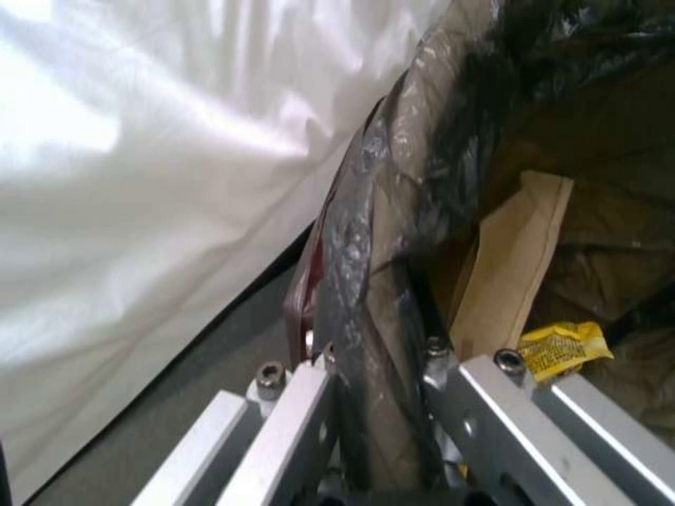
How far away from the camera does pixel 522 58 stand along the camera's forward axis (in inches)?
5.30

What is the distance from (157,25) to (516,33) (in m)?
0.226

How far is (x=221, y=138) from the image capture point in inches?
11.28

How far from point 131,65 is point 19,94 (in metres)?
0.063

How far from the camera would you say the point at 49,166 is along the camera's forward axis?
229 millimetres

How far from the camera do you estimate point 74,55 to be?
21.4 cm

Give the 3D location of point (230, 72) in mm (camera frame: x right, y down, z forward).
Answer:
(-84, -109, 271)

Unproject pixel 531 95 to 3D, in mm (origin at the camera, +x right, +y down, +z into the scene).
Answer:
(84, -53, 149)

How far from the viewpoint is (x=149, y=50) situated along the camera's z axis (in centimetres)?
23.7

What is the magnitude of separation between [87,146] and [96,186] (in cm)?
2.4

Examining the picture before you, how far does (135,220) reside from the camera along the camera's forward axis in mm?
278

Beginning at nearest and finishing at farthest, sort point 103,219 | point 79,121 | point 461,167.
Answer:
point 461,167, point 79,121, point 103,219

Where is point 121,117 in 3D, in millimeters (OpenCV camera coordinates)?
(-151, -73, 241)

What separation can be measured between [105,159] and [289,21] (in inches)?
6.29

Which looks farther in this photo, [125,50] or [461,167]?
[125,50]

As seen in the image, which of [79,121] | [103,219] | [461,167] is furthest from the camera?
[103,219]

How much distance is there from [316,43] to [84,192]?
0.651 feet

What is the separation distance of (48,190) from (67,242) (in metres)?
0.035

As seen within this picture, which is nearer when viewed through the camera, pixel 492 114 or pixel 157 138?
pixel 492 114

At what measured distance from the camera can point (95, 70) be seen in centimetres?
22.3

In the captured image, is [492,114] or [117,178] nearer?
[492,114]

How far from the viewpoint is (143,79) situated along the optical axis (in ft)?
0.791

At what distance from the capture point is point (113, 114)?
0.779ft
